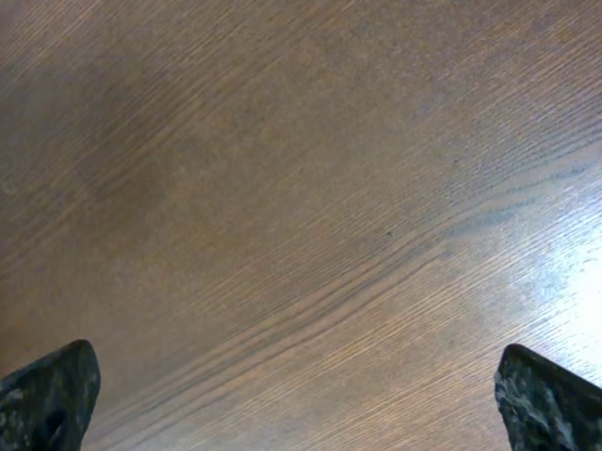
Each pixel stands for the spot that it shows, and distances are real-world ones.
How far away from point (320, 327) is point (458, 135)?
0.161 metres

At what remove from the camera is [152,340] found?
0.313m

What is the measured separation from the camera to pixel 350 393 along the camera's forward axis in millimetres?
300

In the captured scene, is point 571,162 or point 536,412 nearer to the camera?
point 536,412

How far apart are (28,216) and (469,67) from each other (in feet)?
1.096

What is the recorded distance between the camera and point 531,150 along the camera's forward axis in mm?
259

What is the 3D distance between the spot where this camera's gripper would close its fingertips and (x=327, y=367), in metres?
0.217

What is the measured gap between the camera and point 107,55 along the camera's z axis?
0.924ft

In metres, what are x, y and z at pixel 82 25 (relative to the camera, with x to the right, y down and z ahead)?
(-0.153, -0.140, 0.280)

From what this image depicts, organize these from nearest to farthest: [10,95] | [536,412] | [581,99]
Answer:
[536,412]
[581,99]
[10,95]

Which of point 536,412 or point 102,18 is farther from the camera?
point 102,18

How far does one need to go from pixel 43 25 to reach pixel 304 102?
0.195 m

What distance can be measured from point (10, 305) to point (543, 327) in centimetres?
40.2

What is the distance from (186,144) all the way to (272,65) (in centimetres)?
8.1

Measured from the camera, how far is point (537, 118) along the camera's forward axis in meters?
0.256

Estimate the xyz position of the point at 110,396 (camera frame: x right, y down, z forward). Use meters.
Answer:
(-0.154, 0.138, 0.326)

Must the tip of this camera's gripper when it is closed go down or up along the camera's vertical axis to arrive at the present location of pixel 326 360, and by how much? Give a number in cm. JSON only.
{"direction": "down", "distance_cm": 6.4}

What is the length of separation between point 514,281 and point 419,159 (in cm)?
10.4

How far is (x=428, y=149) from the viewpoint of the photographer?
266mm

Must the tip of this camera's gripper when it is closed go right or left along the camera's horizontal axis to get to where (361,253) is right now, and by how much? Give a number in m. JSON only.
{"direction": "right", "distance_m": 0.043}

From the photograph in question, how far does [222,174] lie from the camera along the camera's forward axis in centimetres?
28.6

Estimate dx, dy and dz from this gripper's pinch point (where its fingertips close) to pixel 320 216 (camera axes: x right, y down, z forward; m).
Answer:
(0.015, -0.041, 0.187)

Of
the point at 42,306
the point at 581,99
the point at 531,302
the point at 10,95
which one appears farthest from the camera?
the point at 42,306

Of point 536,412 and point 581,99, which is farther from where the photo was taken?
point 581,99

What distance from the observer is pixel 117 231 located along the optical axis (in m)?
0.302

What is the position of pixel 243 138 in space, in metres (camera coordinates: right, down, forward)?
(-0.039, -0.060, 0.280)

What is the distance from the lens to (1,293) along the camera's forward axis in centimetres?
32.3
